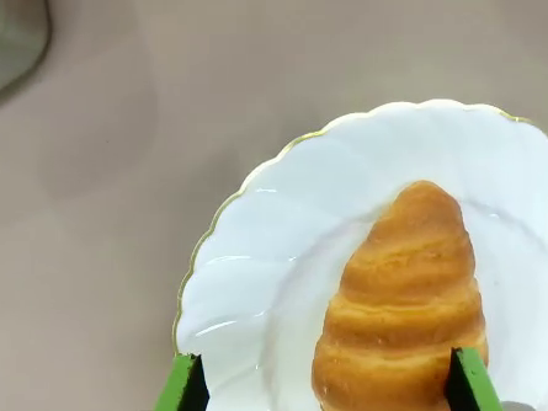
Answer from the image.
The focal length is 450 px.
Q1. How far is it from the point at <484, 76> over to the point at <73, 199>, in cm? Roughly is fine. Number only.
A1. 19

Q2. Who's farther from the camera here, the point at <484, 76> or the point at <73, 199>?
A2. point at <73, 199>

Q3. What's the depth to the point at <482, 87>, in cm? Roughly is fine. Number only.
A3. 17

